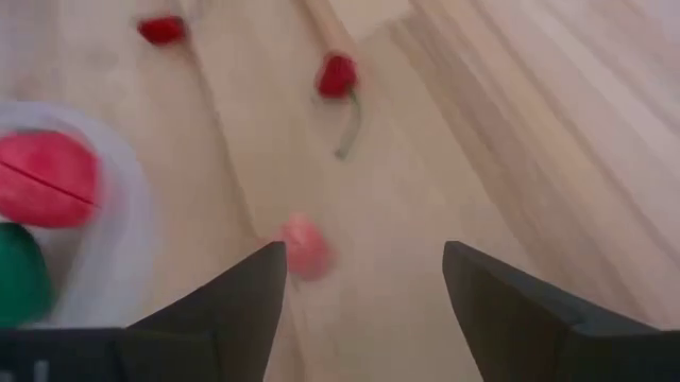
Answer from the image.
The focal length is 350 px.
How far is the red strawberry at [162, 30] displaced sideways from the gripper fingers? Roughly is fine. Spell it out.
five inches left
Which way should you move, and how far in each direction, so you point directly at the red chili at [336, 77]? Roughly is fine. Spell it out.
zero inches left, then two inches up
Project the fingertip-to-red chili at [336, 77] vector onto the approach axis: how long is it? Roughly is fine. Spell it out.
four inches
How far ahead of the fingertips is the red strawberry at [162, 30], measured along the gripper's pointing direction? Roughly is fine. Spell it out.
six inches
